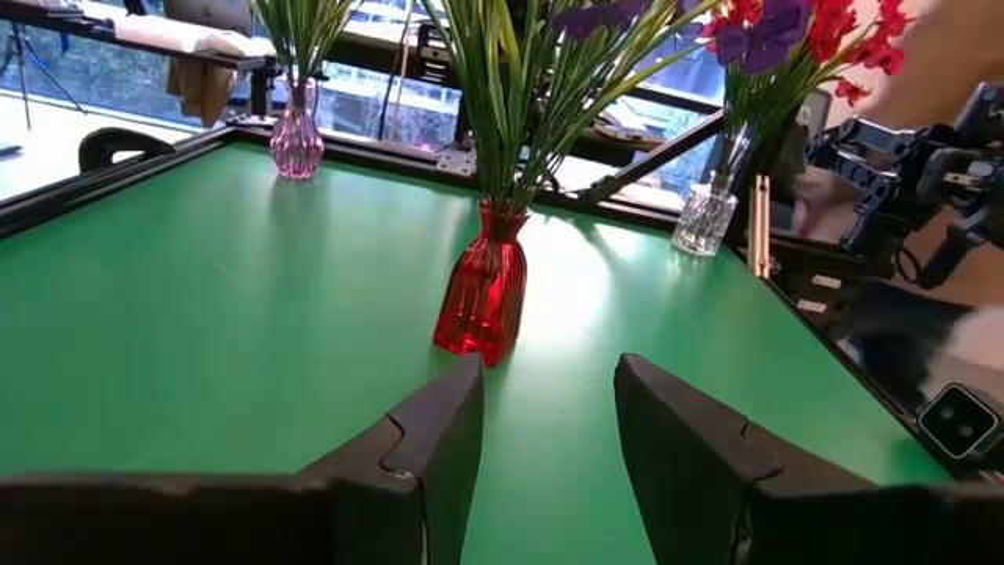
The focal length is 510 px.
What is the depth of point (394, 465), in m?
0.061
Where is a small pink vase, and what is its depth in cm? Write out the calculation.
Position in the image: (298, 143)
Opposite edges: (296, 83), (296, 179)
Size in pixels = 179 − 83 = 96 px
True size ≈ 11.4 cm
Distance from the camera = focal length × true size ÷ size in pixels = 510 × 11.4 ÷ 96 = 60.6 cm
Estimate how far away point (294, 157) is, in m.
0.618
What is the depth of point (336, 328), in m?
0.379
